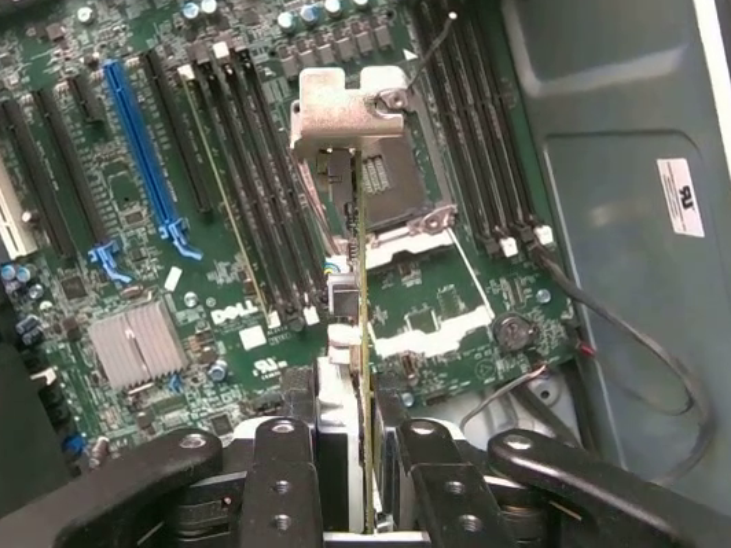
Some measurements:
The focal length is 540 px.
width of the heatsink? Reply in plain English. Approximately 0.046 m.
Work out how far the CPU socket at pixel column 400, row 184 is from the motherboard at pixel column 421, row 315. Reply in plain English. The distance is about 0.078 m.
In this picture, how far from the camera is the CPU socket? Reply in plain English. It's about 0.302 m away.
